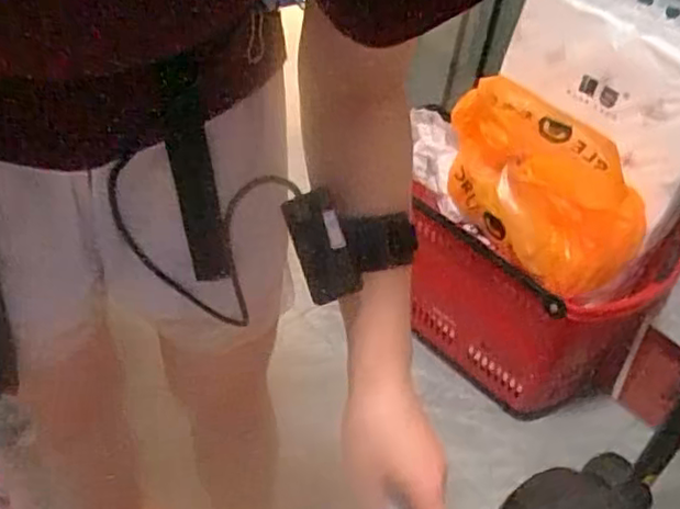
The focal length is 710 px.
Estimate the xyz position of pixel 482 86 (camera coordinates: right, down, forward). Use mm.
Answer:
(209, -246, 1025)

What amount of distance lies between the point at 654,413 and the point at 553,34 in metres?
0.75

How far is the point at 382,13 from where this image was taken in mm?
386

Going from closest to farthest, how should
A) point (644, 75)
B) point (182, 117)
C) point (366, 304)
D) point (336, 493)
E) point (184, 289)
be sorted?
point (366, 304) → point (182, 117) → point (184, 289) → point (644, 75) → point (336, 493)

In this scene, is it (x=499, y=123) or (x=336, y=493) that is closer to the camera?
(x=499, y=123)

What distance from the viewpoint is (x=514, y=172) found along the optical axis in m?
1.02

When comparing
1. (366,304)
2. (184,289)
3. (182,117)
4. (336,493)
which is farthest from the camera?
(336,493)

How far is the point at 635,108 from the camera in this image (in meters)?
1.02

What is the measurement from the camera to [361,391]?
47.4cm

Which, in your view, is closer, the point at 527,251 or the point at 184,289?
the point at 184,289

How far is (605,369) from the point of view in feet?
4.41

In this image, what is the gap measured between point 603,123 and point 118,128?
784mm

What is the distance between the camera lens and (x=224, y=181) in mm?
589

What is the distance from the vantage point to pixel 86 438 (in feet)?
2.60

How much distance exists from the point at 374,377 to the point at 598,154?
0.64 metres

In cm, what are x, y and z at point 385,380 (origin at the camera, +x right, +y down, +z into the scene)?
(3.0, 8.3, 46.9)

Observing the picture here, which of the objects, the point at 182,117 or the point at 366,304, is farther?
the point at 182,117

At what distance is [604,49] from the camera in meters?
1.04

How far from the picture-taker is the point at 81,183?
533 millimetres

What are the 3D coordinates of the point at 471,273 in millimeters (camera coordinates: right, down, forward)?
(214, 31, 1142)

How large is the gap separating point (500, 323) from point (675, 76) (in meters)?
0.46

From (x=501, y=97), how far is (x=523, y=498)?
0.68 m

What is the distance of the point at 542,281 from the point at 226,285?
0.56 meters
